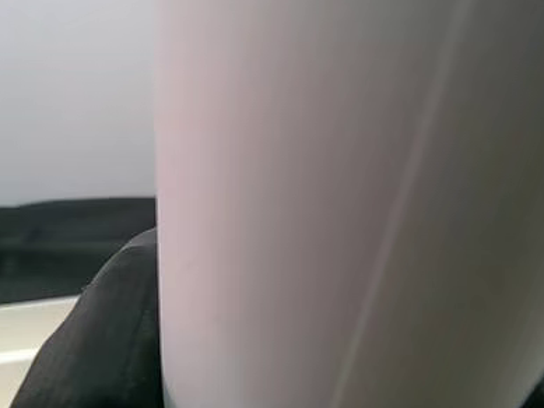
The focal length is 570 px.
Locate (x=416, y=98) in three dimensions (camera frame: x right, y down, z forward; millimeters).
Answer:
(11, -8, 45)

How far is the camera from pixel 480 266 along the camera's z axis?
53 mm

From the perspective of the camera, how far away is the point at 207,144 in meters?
0.054

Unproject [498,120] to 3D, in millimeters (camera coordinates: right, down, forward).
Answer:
(18, -7, 46)

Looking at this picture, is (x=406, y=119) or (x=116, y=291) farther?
(x=116, y=291)

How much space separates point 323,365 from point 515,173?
1.06 inches

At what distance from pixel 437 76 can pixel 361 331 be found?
0.026 m

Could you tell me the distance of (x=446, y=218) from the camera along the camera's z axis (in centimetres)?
5.0

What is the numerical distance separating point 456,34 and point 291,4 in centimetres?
1.3

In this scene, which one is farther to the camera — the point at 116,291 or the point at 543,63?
the point at 116,291

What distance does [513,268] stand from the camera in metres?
0.054

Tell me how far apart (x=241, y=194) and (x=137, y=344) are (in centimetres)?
2.1

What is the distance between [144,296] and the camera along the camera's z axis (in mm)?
67

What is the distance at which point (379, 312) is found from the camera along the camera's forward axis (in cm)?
5.6

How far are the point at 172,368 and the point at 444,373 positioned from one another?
2.9 cm

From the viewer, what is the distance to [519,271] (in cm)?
5.4

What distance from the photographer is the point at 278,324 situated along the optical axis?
5.9 cm

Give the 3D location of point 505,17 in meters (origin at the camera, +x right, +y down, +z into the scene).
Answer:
(0.017, -0.014, 0.042)

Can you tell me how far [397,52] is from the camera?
0.144 feet
